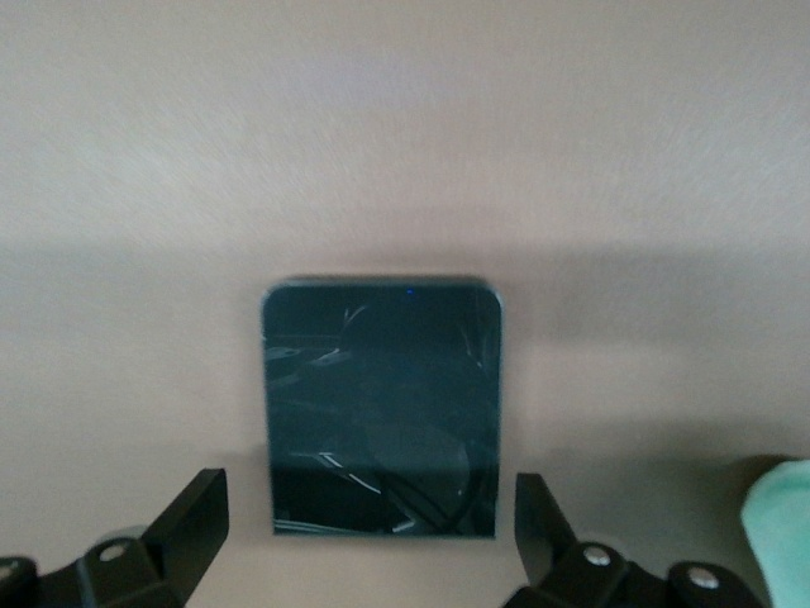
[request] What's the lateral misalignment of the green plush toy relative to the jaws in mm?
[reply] right by 126mm
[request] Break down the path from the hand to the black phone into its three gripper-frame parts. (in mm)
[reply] right by 2mm, then up by 28mm, then back by 2mm
